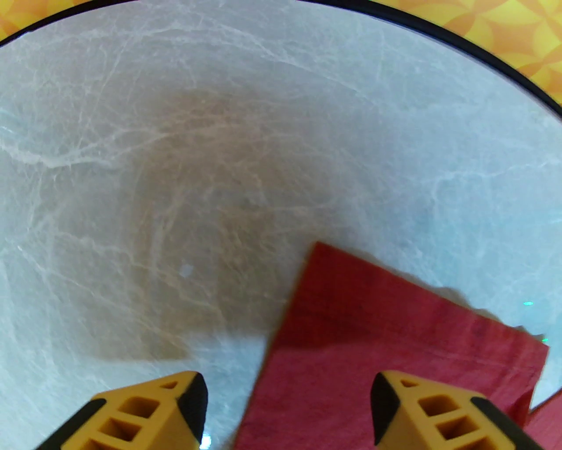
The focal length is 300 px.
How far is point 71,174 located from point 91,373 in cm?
8.9

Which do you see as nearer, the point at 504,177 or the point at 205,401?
the point at 205,401

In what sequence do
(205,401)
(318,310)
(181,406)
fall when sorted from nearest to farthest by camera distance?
1. (181,406)
2. (205,401)
3. (318,310)

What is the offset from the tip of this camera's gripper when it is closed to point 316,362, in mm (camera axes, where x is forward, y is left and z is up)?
(18, -20, -6)

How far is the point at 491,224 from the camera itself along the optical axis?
4.73 inches

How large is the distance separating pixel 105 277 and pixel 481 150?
18.5 cm

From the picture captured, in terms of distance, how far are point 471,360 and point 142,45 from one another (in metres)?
0.226

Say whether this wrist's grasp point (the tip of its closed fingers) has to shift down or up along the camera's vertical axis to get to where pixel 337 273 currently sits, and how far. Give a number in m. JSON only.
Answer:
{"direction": "up", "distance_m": 0.030}

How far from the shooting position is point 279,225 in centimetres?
10.8

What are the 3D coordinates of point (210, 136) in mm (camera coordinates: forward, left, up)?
(105, 26, 37)

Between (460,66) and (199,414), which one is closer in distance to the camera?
(199,414)

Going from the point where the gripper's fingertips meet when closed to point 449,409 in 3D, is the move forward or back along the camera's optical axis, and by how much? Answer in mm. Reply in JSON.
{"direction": "back", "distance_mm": 33}

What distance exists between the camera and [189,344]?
0.105 m

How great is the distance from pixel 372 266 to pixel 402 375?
4.5 centimetres

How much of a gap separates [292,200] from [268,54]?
64 mm

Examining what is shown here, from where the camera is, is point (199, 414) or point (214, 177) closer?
point (199, 414)

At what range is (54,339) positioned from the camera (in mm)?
99

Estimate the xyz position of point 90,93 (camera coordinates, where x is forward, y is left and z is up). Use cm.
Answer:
(9.8, 8.6, 6.3)

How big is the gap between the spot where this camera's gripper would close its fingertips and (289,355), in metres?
0.019

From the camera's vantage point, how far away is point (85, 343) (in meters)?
0.100

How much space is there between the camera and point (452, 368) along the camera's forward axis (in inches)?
4.66

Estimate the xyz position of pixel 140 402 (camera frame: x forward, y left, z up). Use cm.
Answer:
(6.8, 4.1, -4.9)

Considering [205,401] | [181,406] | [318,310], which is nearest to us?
[181,406]

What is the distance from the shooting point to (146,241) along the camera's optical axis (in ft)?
0.337

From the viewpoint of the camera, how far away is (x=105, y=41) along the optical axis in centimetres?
9.7

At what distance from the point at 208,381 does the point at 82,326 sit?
0.060 m

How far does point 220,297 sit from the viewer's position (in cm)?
10.6
